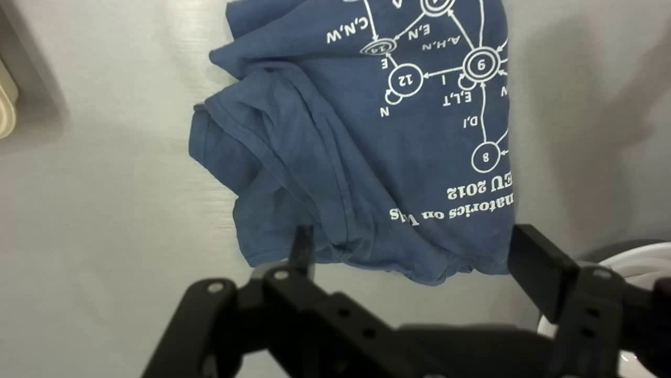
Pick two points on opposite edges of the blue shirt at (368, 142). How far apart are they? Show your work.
Physical size: about 28.2 cm
Edge pixels: (189, 142), (508, 142)
Size in pixels = 508 - 189 = 319 px
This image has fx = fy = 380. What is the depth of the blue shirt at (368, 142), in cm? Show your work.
Depth = focal length * physical size / size in pixels = 380 * 28.2 / 319 = 33.6 cm
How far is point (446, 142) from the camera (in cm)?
32.6
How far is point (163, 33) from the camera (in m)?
0.32
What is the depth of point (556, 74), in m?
0.34
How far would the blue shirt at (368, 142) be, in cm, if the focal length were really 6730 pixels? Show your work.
Depth = focal length * physical size / size in pixels = 6730 * 28.2 / 319 = 594.9 cm
